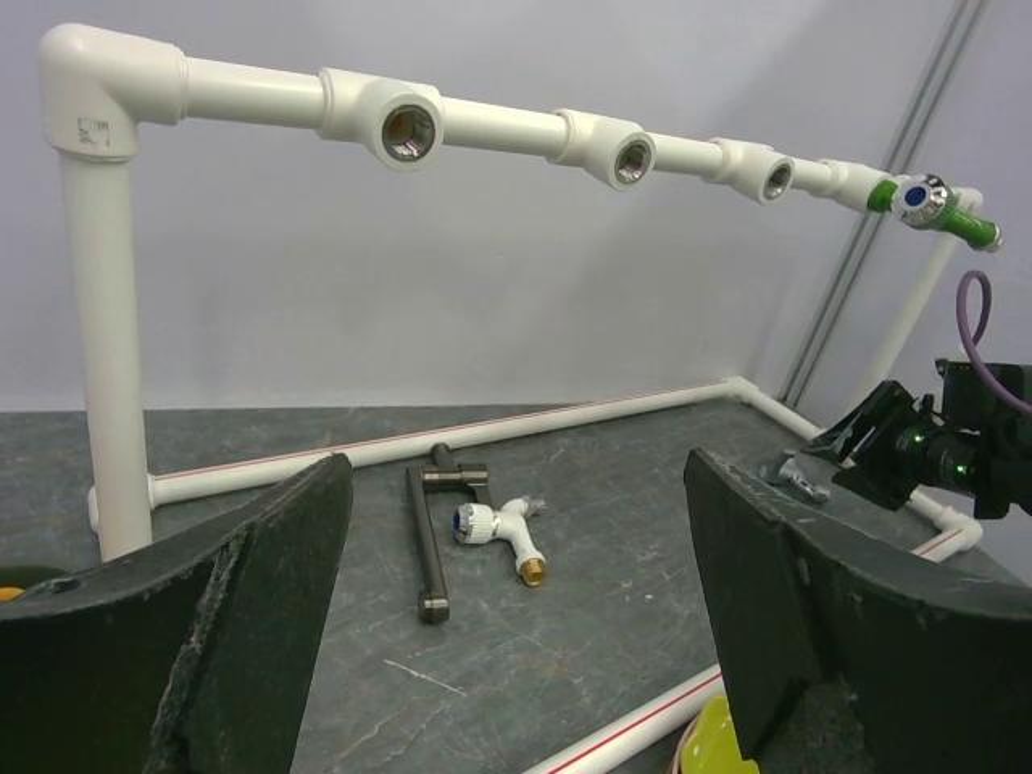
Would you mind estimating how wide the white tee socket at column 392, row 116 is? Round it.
around 4 cm
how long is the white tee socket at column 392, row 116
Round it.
around 6 cm
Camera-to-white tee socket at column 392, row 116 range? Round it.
around 30 cm
